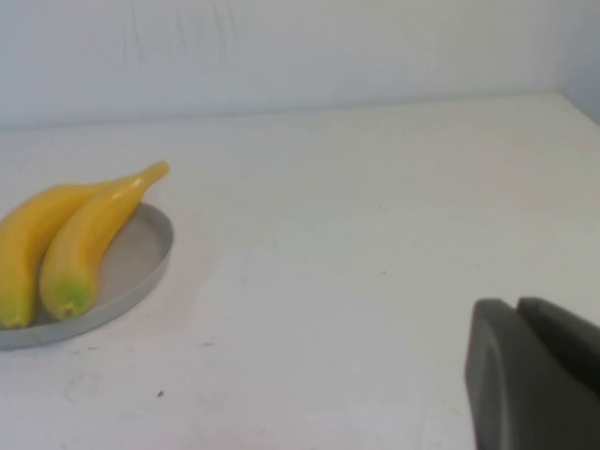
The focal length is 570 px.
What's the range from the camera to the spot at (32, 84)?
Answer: about 74.1cm
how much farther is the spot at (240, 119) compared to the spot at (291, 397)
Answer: about 43.9cm
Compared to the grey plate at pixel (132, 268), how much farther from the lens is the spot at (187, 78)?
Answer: about 27.7cm
